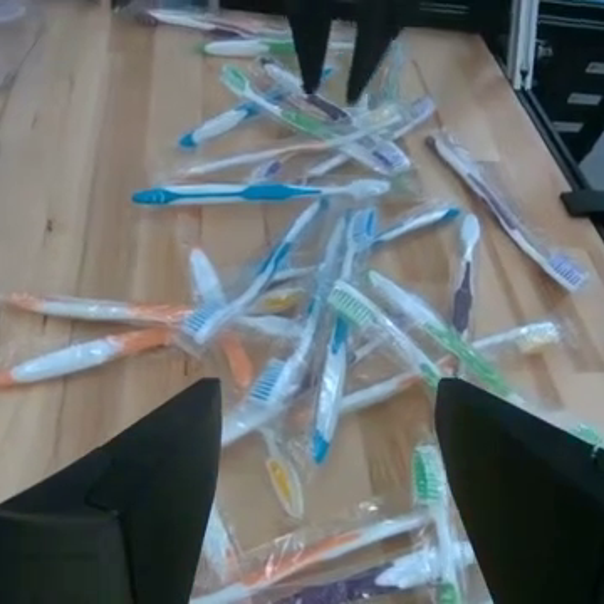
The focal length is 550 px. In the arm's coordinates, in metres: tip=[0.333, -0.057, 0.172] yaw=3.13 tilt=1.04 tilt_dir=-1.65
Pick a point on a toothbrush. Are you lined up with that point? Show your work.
Toothbrush: pixel (556, 262)
Where the gripper would land if lowered straight down: (267, 600)
Error right in the image: about 0.209 m
Error up in the image: about 0.227 m
Image right, in the arm's axes = (cos(yaw), sin(yaw)) = (cos(3.13), sin(3.13)) = (-1.000, 0.012)
Image up, in the arm's axes = (-sin(yaw), cos(yaw)) = (-0.012, -1.000)
Move = error right * image right + error up * image up = 0.209 * (-1.000, 0.012) + 0.227 * (-0.012, -1.000) = (-0.212, -0.224) m
Goal = tip + move = (0.333, -0.057) + (-0.212, -0.224) = (0.121, -0.281) m
Length of the move = sqrt((-0.212)^2 + (-0.224)^2) = 0.308 m
Lined up (within 0.02 m)? 0.308 >= 0.02, so no
